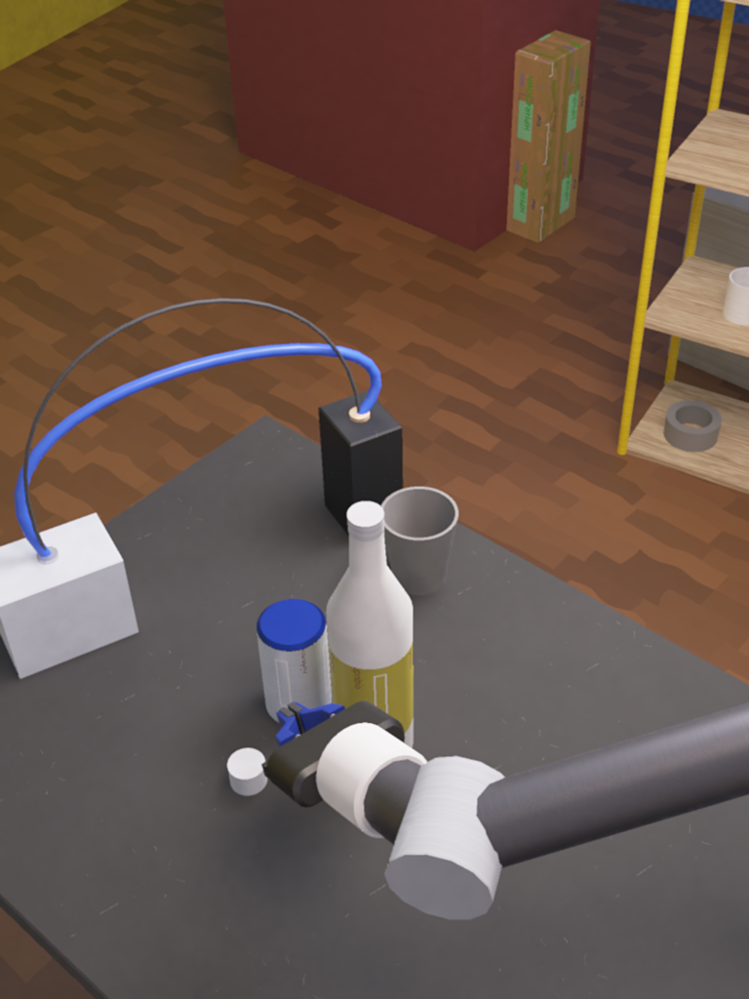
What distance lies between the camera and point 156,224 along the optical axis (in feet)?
11.180

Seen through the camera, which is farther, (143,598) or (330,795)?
(143,598)

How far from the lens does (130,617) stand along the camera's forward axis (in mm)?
1352

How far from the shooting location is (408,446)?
2.706 m

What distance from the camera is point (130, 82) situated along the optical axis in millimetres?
4065

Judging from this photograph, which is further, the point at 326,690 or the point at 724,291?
the point at 724,291

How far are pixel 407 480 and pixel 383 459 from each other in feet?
4.022

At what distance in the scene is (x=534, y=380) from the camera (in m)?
2.863

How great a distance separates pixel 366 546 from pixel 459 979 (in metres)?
0.370

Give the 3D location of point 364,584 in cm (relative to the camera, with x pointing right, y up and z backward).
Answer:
(-0.9, -7.2, -109.2)

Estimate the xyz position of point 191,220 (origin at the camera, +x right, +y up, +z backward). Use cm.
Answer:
(-48.5, 73.8, -341.8)

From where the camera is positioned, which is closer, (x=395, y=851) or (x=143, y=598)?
(x=395, y=851)

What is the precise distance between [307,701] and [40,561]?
305mm

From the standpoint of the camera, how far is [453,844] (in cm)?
85.0

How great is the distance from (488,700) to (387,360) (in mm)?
1722

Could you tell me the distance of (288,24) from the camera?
129.45 inches

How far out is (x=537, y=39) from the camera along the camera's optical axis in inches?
120.70
